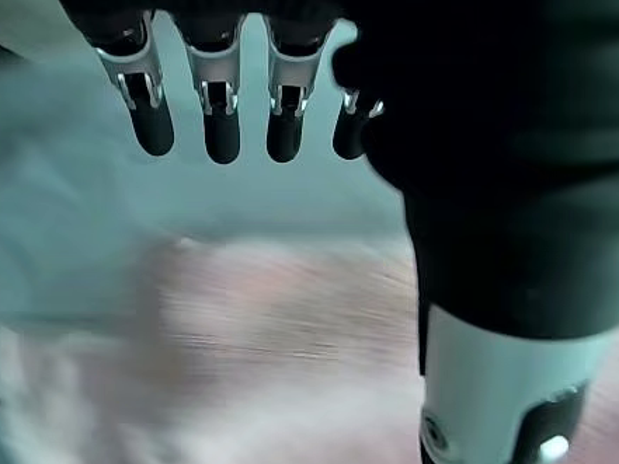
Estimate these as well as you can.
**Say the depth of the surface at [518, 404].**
~3.1 inches

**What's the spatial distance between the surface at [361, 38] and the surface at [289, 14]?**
~0.8 inches

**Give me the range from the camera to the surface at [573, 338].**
~2.7 inches

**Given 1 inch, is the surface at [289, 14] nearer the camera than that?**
no

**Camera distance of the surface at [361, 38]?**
~2.4 inches

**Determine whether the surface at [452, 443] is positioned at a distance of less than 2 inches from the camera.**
no

